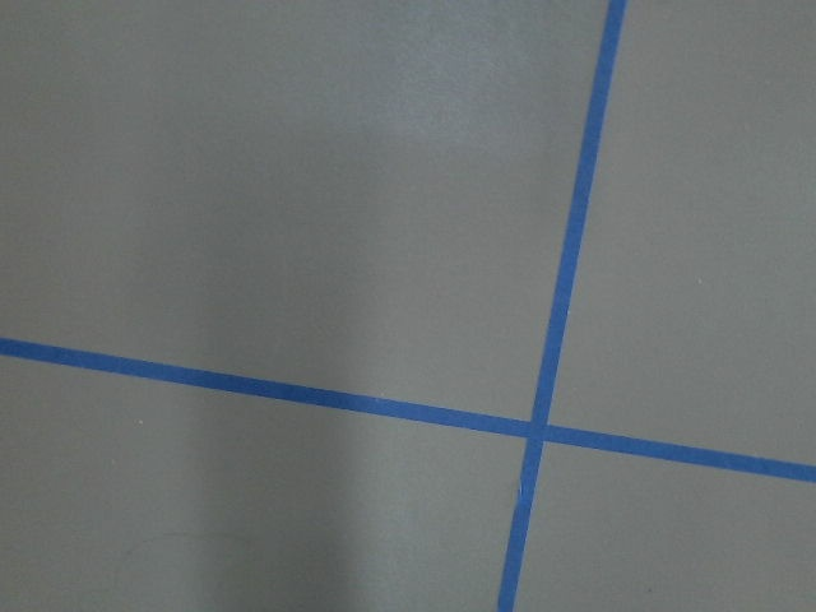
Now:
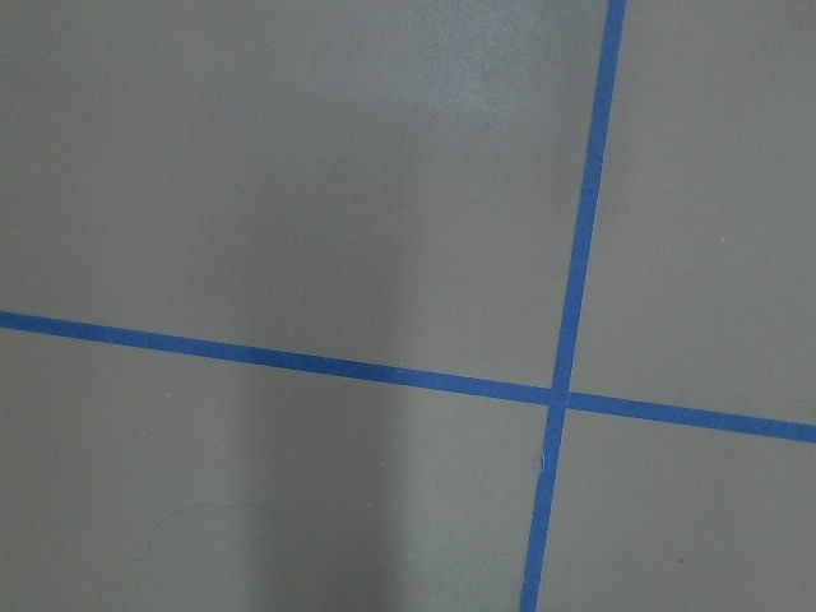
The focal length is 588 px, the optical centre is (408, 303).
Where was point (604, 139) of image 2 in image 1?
[590, 180]
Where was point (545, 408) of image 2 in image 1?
[523, 441]
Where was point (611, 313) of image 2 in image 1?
[590, 349]
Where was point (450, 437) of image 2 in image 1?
[430, 468]
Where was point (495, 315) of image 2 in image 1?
[478, 348]
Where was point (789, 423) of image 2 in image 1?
[755, 461]
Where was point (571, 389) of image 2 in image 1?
[550, 422]
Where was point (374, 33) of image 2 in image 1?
[367, 63]
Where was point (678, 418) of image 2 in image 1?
[651, 454]
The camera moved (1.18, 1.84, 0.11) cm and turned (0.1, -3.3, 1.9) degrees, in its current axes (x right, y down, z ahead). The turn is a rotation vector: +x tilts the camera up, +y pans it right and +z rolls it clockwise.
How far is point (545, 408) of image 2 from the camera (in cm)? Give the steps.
Same point in image 1: (523, 441)
Lens distortion: small
Corrected for the turn = (523, 441) rotated by (-0.1, 3.3, -1.9) degrees = (563, 439)
Parallax in y = 439 − 408 = 31 px
Pixels from centre = 439 − 303 = 136 px
Depth = (focal length × move down − pixels from centre × move ahead) ÷ parallax = (588 × 1.84 − 136 × 0.11) ÷ 31 = (1081.92 − 14.96) ÷ 31 = 1066.96 ÷ 31 = 34.4 cm
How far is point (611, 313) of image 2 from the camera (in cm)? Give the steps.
Same point in image 1: (590, 349)
Lens distortion: small
Corrected for the turn = (590, 349) rotated by (-0.1, 3.3, -1.9) degrees = (629, 344)
Parallax in y = 344 − 313 = 31 px
Pixels from centre = 344 − 303 = 41 px
Depth = (focal length × move down − pixels from centre × move ahead) ÷ parallax = (588 × 1.84 − 41 × 0.11) ÷ 31 = (1081.92 − 4.51) ÷ 31 = 1077.41 ÷ 31 = 34.8 cm
